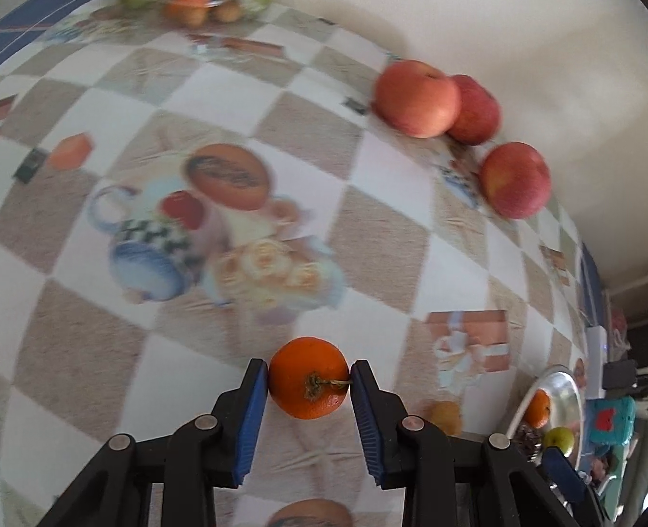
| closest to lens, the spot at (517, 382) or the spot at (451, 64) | the spot at (517, 382) |
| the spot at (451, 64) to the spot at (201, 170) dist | 324 mm |
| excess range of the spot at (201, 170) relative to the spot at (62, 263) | 43 mm |
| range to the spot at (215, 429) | 66 mm |
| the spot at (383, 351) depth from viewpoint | 155 mm |
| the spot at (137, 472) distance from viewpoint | 50 mm |
